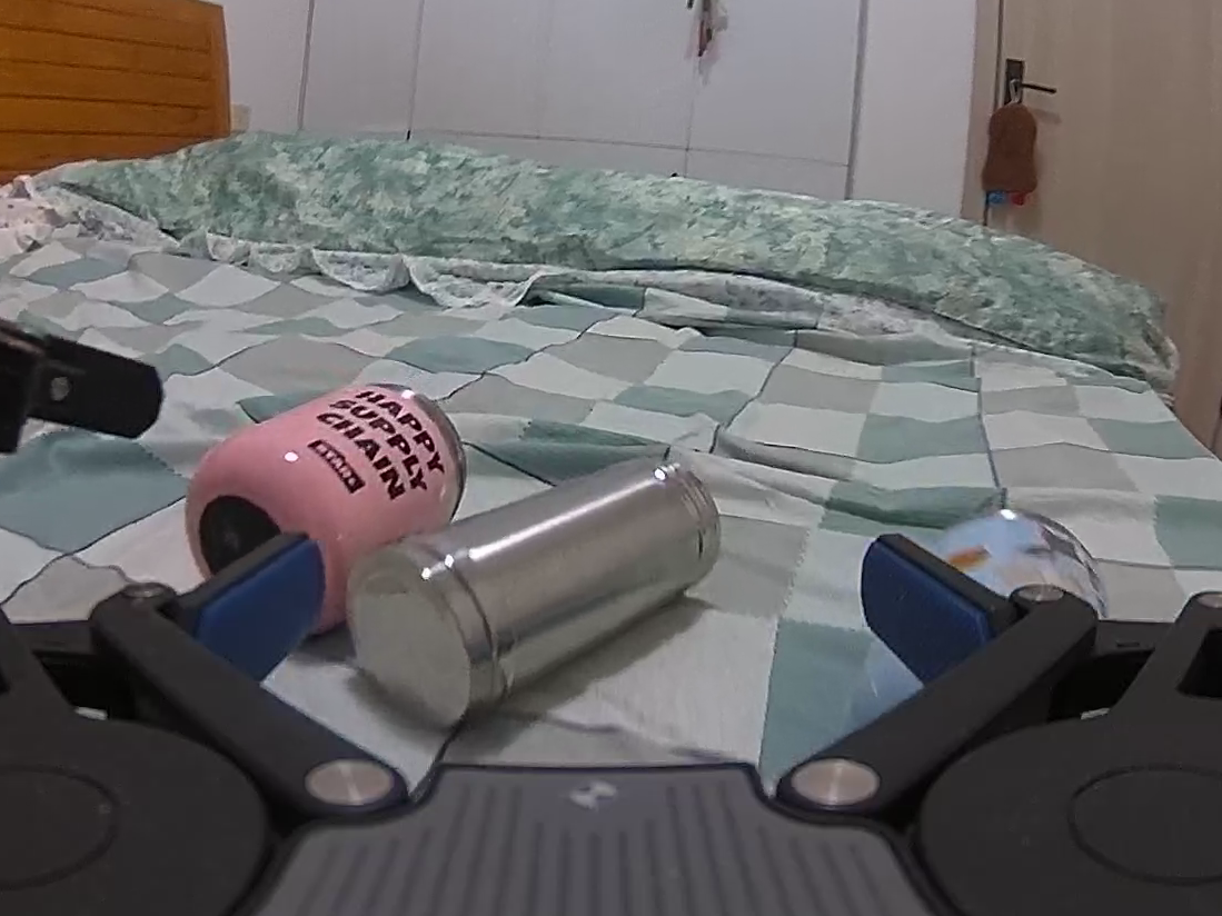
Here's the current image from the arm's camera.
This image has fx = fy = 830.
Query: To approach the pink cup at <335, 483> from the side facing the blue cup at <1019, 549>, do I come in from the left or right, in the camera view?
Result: right
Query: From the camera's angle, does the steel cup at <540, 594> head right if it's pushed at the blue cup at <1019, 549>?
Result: yes
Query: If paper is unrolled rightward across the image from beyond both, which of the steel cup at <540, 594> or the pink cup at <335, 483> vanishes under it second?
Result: the steel cup
